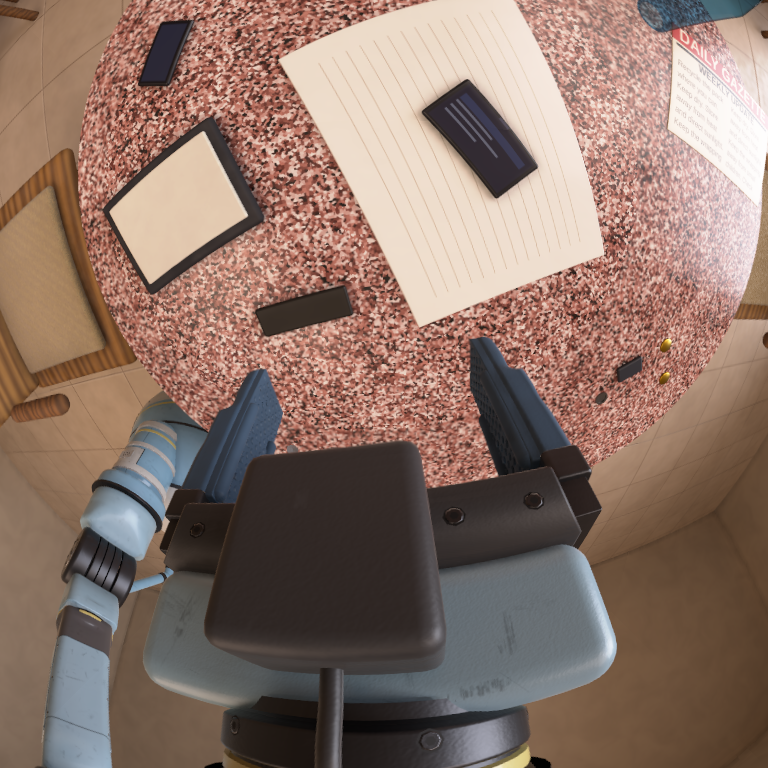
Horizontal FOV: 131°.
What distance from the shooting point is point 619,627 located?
7.269ft

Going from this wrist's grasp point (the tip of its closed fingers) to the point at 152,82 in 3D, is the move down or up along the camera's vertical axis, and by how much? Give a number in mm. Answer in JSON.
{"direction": "up", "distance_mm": 375}

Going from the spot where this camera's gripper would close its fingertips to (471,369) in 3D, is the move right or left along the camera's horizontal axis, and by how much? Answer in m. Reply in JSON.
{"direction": "right", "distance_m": 0.047}

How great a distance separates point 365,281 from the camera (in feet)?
1.365

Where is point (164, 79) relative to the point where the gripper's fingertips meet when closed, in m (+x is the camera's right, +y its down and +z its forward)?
(-0.265, -0.373, 0.069)

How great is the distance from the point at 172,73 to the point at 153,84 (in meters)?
0.029

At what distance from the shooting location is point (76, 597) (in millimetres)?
293

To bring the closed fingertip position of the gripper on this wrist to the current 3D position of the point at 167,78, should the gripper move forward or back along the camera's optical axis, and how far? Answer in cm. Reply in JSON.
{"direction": "forward", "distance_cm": 6.9}

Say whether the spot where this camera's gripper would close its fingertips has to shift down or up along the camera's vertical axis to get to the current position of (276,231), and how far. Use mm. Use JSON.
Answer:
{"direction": "up", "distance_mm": 185}

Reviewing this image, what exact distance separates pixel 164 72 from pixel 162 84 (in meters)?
0.017

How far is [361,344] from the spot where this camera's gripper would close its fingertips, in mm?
315

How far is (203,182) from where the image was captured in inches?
12.24

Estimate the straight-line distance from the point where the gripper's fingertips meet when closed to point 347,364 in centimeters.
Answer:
33.2

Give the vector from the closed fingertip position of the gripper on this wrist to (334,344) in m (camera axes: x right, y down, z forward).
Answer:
(-0.063, -0.052, 0.308)

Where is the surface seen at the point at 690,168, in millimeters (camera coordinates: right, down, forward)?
(486, -342, 293)

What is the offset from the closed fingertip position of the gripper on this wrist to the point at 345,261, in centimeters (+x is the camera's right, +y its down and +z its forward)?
(-4.1, -15.0, 24.2)

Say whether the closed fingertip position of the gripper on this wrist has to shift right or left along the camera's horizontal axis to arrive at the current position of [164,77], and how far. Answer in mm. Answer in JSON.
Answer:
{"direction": "left", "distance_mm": 265}

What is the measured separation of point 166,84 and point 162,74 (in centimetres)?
1.8

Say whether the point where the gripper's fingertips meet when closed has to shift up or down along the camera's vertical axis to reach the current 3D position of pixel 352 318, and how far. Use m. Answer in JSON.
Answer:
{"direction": "up", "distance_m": 0.085}

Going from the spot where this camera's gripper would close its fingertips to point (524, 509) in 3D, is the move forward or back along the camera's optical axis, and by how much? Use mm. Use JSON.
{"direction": "back", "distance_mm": 95}
